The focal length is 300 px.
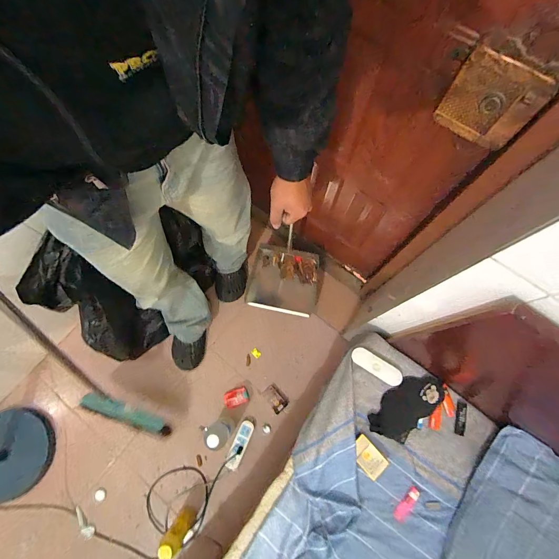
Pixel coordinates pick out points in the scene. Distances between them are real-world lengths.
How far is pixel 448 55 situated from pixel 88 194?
58.5 centimetres

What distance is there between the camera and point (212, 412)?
111.5cm

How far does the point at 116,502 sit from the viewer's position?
1008mm

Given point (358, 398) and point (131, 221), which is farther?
point (358, 398)

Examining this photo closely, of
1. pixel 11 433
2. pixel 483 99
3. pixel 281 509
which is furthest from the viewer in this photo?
pixel 11 433

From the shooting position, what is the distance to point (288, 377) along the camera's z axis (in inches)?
45.32

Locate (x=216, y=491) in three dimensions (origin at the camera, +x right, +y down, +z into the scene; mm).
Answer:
(-216, 723, 1021)

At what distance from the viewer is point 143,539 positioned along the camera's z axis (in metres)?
0.960

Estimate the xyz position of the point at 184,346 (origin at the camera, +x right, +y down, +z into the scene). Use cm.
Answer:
(-35.5, 25.1, 112.0)

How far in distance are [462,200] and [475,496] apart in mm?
649

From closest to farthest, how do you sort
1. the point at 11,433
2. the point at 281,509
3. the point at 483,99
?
the point at 483,99 → the point at 281,509 → the point at 11,433

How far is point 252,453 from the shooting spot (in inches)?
41.66

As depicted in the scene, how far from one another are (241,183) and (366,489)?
78.1 cm

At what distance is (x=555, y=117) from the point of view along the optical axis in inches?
15.73

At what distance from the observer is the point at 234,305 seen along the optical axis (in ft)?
3.951

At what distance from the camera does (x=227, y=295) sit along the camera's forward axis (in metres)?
1.160

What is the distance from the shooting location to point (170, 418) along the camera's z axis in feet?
3.616

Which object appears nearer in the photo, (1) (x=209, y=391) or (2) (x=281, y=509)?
(2) (x=281, y=509)

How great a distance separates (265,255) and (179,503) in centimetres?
92.2

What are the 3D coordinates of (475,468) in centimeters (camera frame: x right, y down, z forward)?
(45.1, 43.5, 69.0)

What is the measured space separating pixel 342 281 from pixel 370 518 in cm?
79.2

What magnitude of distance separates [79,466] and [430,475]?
1.105m

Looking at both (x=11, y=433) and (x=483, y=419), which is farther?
(x=11, y=433)
